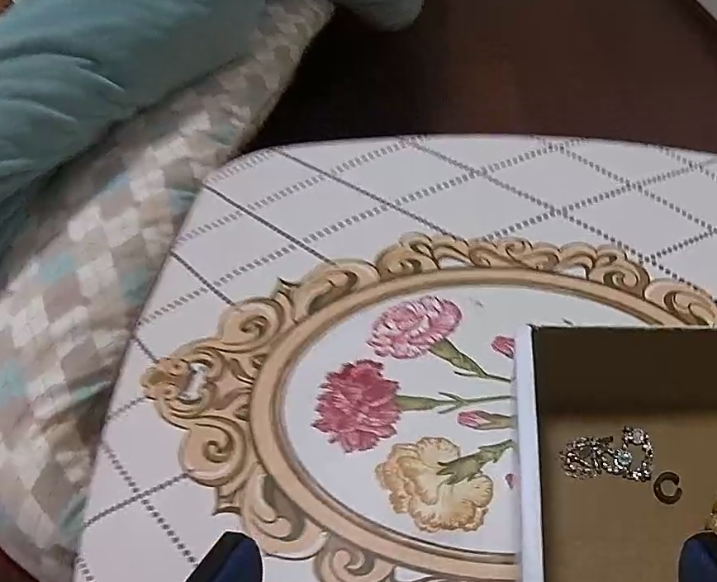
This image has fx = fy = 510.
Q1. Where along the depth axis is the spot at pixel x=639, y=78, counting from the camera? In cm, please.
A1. 115.2

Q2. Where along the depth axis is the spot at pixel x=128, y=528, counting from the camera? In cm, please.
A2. 22.9

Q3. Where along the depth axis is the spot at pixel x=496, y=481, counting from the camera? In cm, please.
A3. 20.5

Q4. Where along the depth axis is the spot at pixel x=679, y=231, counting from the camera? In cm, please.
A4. 26.9

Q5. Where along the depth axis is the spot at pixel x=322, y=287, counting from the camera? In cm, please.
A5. 29.4

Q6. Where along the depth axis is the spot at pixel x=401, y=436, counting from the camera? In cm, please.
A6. 22.9

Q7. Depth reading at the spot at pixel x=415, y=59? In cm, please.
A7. 135.3

